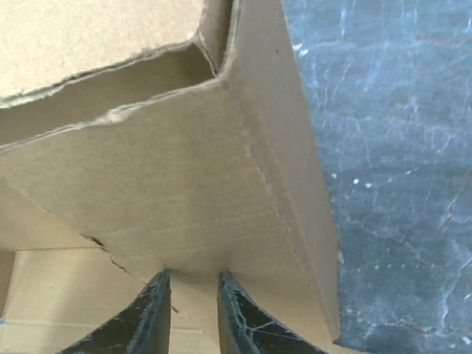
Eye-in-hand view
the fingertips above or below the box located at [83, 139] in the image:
below
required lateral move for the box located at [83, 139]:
left
